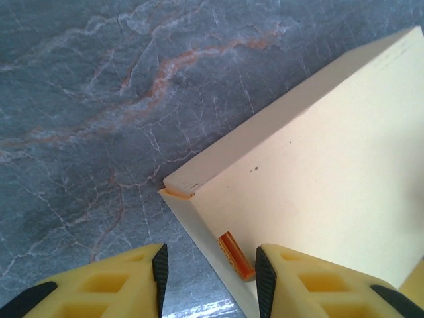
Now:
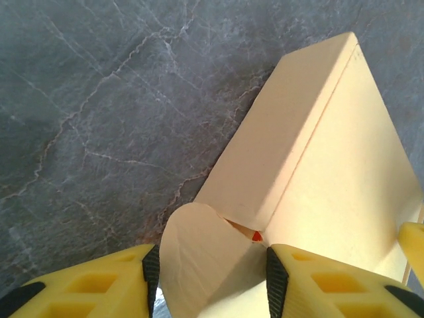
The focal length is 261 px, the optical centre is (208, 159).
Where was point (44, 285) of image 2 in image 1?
on the gripper
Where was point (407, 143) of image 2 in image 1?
out of view
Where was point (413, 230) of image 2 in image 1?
out of view
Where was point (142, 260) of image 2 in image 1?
on the gripper
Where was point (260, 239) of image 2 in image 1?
moved
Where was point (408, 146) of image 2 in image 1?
out of view
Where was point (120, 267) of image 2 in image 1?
on the gripper
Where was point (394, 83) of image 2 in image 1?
out of view
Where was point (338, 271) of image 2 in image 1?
on the gripper
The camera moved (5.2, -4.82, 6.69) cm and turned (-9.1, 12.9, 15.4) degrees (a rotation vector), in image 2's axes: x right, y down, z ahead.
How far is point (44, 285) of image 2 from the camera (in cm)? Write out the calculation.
Same point in image 1: it moves with the camera, so can't triangulate
Depth ≈ 6.2 cm
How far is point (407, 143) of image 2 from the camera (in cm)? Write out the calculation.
Same point in image 1: out of view, so can't triangulate
Depth ≈ 29.8 cm
